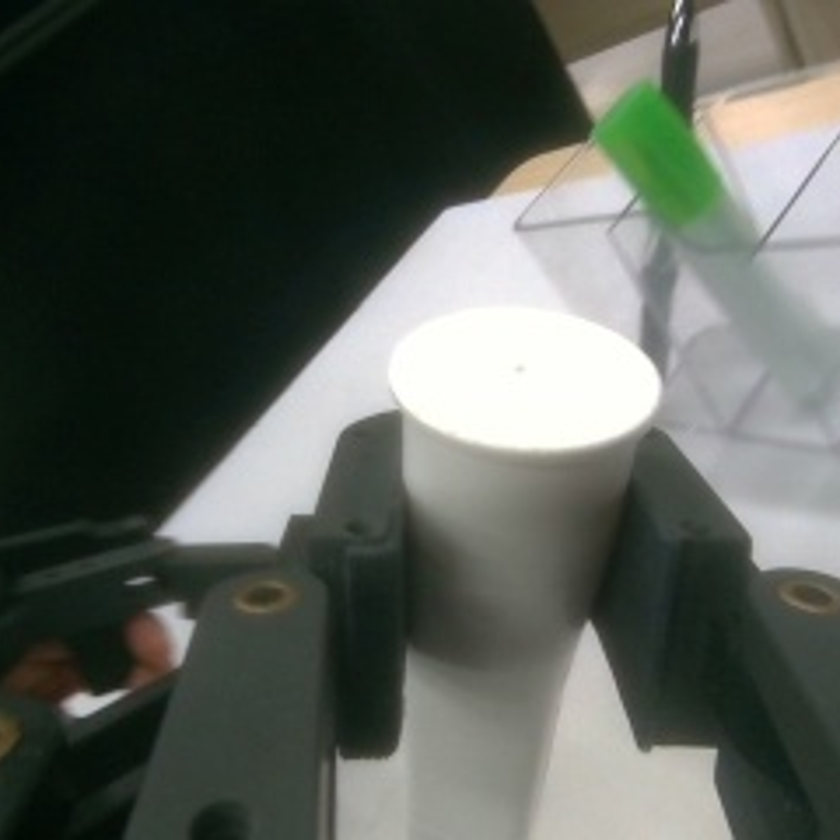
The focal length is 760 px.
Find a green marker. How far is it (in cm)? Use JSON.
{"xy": [645, 138], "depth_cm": 22.1}
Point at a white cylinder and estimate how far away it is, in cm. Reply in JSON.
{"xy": [526, 390], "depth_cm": 7.9}
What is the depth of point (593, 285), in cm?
25.8
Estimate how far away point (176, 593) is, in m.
0.234
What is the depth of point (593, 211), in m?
0.279
